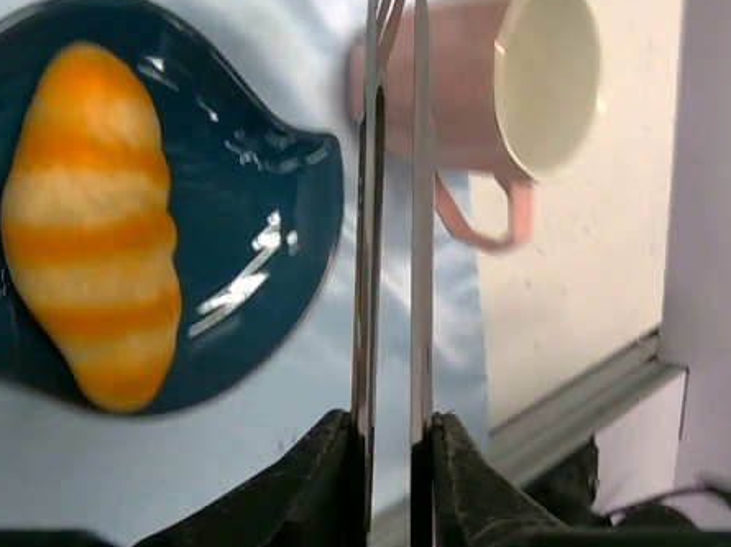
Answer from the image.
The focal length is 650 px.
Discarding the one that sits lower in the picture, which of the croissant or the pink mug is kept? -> the pink mug
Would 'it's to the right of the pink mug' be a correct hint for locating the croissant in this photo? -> no
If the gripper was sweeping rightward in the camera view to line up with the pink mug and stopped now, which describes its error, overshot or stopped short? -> stopped short
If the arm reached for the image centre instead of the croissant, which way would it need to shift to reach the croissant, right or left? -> left
